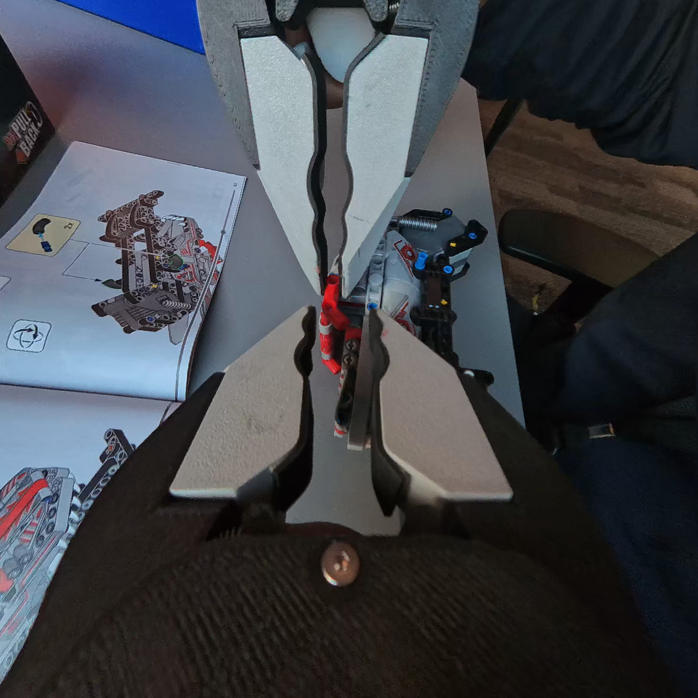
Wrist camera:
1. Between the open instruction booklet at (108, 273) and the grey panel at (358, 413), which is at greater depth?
open instruction booklet
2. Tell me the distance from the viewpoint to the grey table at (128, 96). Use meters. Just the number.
0.267
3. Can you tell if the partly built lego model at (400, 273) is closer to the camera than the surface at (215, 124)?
Yep.
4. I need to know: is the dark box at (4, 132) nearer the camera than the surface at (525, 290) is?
Yep.
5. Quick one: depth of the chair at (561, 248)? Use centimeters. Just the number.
37.7
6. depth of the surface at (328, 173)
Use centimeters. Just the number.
28.6
